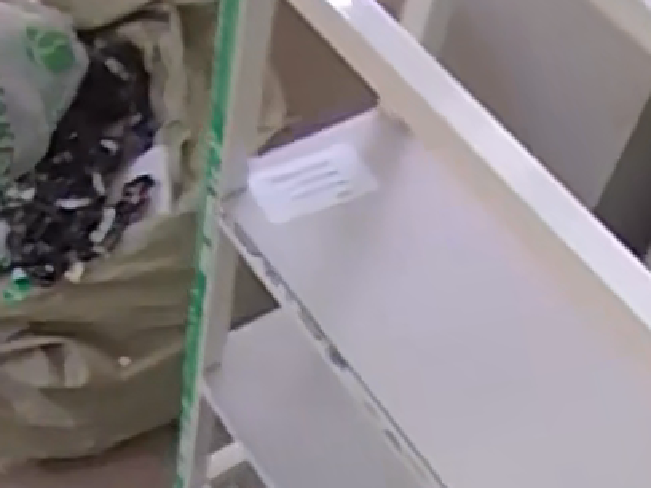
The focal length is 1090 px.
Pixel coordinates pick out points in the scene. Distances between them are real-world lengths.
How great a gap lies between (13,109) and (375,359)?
0.796 metres

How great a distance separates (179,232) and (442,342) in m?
0.593

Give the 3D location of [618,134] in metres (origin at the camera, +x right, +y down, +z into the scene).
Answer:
(0.411, -0.154, 1.556)

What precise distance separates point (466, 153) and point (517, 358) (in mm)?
295

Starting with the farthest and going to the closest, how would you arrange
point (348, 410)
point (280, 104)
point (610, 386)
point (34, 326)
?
point (280, 104) → point (34, 326) → point (348, 410) → point (610, 386)

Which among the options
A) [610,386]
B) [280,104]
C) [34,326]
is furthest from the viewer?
[280,104]

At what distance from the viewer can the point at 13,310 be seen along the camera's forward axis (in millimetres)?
1360

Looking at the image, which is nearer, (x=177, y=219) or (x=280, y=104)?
(x=177, y=219)

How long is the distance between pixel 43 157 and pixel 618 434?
92.6 centimetres

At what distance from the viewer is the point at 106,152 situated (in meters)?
1.502

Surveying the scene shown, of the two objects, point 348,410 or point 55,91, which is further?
point 55,91

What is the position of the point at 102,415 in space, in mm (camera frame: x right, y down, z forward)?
(-295, 228, 1435)

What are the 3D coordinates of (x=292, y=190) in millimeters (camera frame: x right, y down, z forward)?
(-27, -44, 899)

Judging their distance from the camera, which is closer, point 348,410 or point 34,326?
point 348,410

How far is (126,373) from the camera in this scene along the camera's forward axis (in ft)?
4.596

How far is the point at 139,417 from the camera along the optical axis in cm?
142.8

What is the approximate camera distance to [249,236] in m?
0.872

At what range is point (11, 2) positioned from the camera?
5.007 feet

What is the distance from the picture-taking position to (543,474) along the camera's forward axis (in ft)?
3.005

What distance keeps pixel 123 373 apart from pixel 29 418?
16.7 centimetres

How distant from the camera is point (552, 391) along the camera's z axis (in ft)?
2.842

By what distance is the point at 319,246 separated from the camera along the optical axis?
870 millimetres

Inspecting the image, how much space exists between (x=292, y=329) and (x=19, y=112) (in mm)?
604
